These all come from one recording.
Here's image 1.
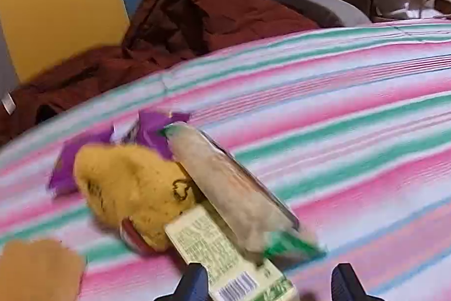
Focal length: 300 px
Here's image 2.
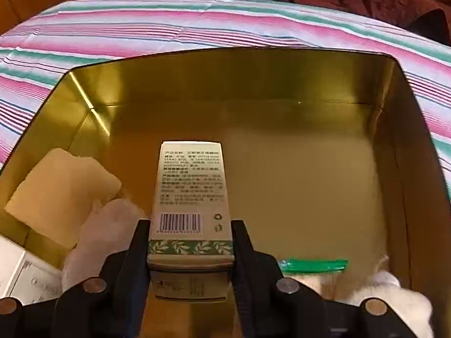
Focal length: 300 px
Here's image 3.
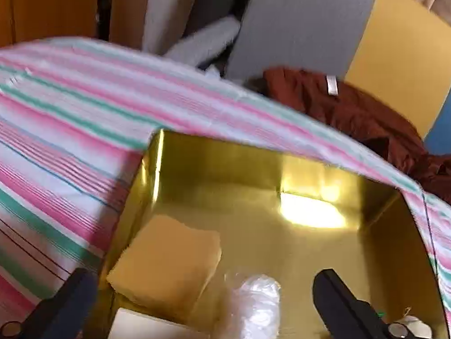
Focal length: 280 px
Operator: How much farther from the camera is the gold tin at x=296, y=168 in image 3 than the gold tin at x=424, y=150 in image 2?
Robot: 134 mm
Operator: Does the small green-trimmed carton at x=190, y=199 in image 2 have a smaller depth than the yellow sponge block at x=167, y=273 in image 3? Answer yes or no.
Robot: yes
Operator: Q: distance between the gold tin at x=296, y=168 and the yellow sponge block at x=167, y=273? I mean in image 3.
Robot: 165 mm
